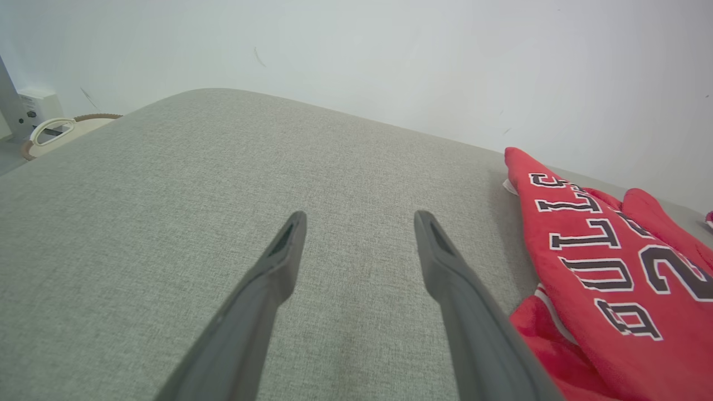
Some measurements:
Does the surface at 439,66 appear closer to the camera than the surface at 401,313 in this picture? Answer in JSON.
Answer:
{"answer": false}
Estimate depth: the surface at 491,218. In cm, please. Answer in JSON.
Answer:
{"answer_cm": 25.5}
Is the surface at 227,39 further back in the scene than the surface at 244,251? Answer in JSON.
Answer:
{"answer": true}
what is distance of the surface at 355,176 to the camera
In cm, please. Answer in JSON.
Answer:
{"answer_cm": 26.3}
Give me the depth of the surface at 479,53. In cm, please. Answer in JSON.
Answer:
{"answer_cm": 51.2}
